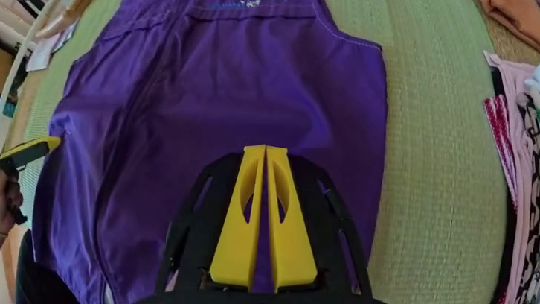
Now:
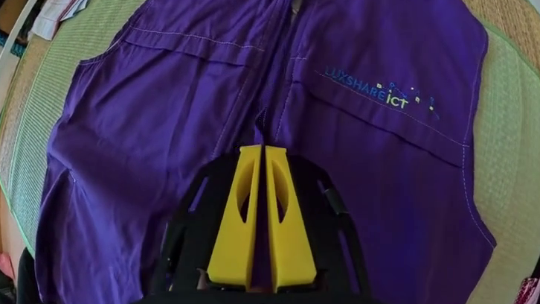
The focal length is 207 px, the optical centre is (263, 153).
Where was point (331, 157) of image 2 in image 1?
[215, 40]
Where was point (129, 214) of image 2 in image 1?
[103, 130]
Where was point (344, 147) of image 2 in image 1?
[223, 33]
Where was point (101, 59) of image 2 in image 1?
[87, 55]
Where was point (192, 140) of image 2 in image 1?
[141, 67]
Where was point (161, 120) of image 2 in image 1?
[125, 67]
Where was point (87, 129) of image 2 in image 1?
[79, 95]
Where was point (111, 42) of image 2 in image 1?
[93, 45]
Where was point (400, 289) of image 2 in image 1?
[294, 101]
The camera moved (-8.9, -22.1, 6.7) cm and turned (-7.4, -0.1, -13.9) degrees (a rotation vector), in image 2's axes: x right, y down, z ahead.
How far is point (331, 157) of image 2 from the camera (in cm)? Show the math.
Same point in image 1: (215, 40)
Lens distortion: too large to triangulate
Depth by eye ≈ 19.1 cm
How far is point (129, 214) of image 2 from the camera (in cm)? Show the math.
Same point in image 1: (103, 130)
Lens distortion: too large to triangulate
Depth by eye ≈ 22.3 cm
